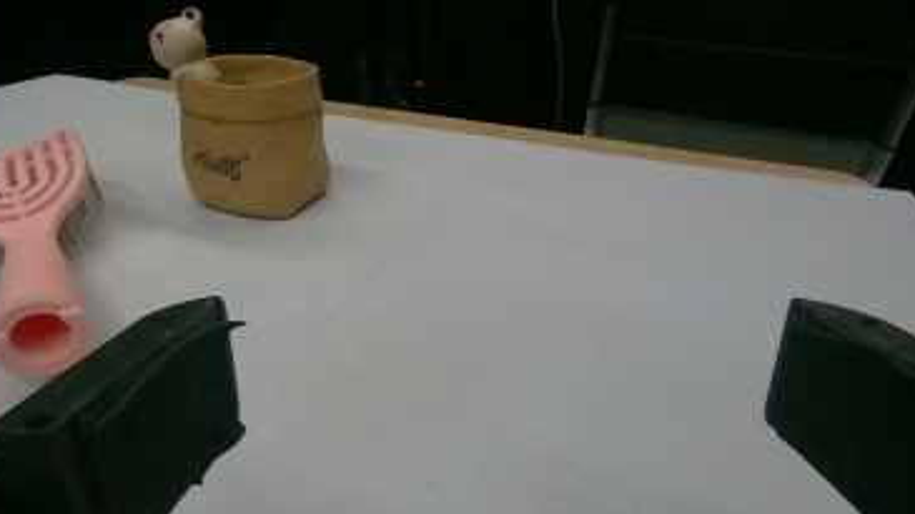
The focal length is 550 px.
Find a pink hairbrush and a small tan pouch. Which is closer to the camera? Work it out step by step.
Pink hairbrush: pixel (26, 236), depth ~ 24.1 cm
Small tan pouch: pixel (254, 136), depth ~ 28.9 cm
Depths: 24.1 < 28.9
Closer: pink hairbrush
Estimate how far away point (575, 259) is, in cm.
28.6
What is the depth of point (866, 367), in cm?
7.0
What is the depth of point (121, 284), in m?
0.259
